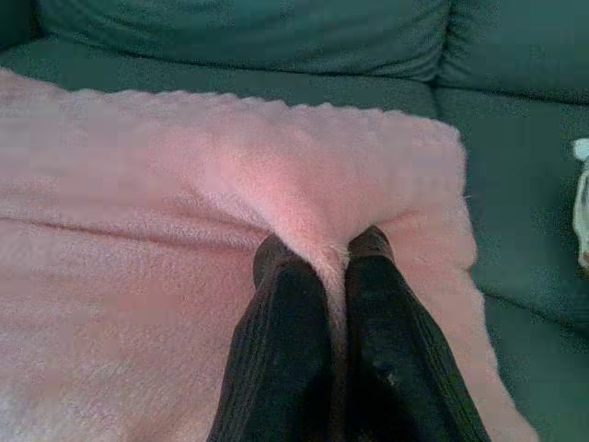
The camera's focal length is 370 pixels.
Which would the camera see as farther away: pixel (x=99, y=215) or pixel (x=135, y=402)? pixel (x=99, y=215)
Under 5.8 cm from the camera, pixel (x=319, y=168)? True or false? false
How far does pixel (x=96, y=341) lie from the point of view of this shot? around 8.5 cm
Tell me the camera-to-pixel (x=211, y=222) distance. around 10.2 cm
